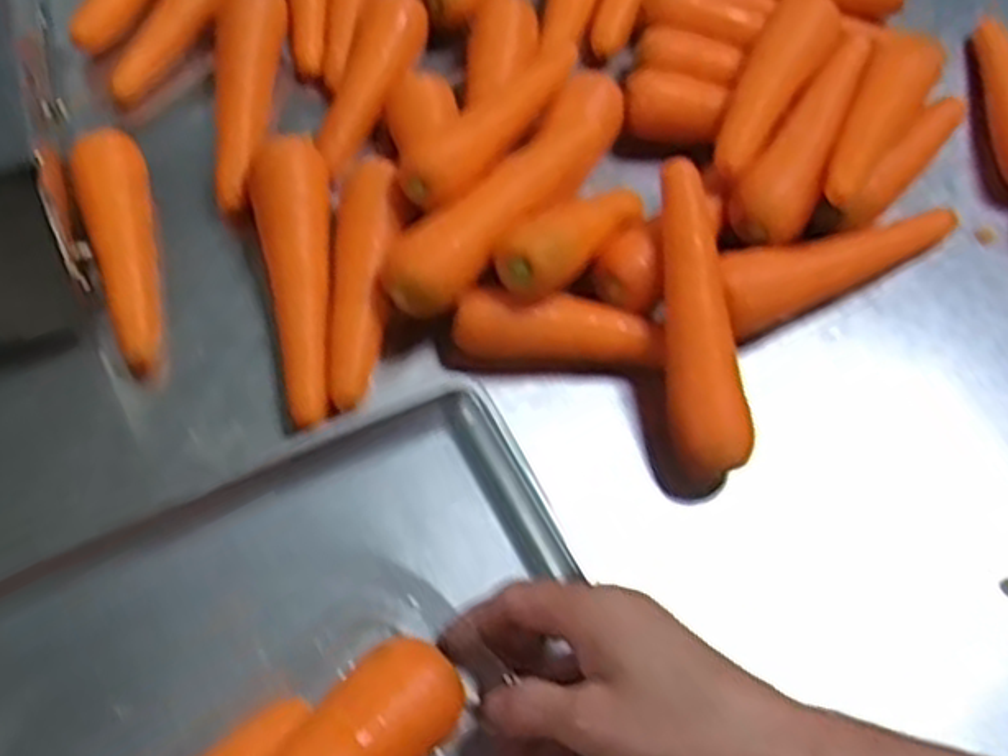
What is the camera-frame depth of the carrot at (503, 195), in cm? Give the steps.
Edge pixels: (393, 303), (621, 91)
True size across the view ≈ 19.3 cm
Apparent size = sqrt((621 - 393)^2 + (303 - 91)^2) = 311 px
Focal length ≈ 1060 px
Depth = focal length * true size / apparent size = 1060 * 19.3 / 311 = 65.8 cm
